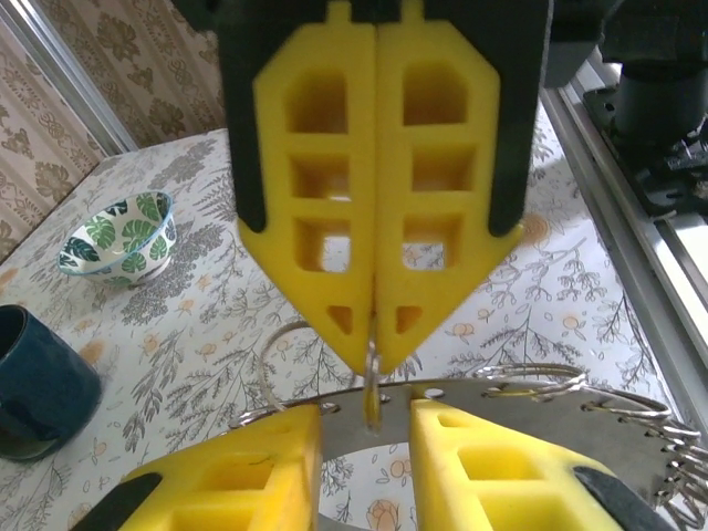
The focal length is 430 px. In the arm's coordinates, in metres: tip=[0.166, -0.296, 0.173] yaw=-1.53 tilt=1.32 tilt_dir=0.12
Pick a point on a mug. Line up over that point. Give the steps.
Mug: at (50, 387)
Where the gripper would land: (366, 423)
Offset right in the image ~ -0.262 m
Offset up in the image ~ 0.124 m
Image right, in the arm's axes = (cos(yaw), sin(yaw)) = (cos(-1.53), sin(-1.53)) = (0.041, -0.999)
Image up, in the arm's axes = (-sin(yaw), cos(yaw)) = (0.999, 0.041)
Move = offset right * image right + offset up * image up = -0.262 * (0.041, -0.999) + 0.124 * (0.999, 0.041) = (0.113, 0.267) m
Goal = tip + move = (0.166, -0.296) + (0.113, 0.267) = (0.279, -0.029) m
Distance to move = sqrt(0.113**2 + 0.267**2) = 0.290 m
Lined up already (within 0.02 m)? 0.290 >= 0.02, so no
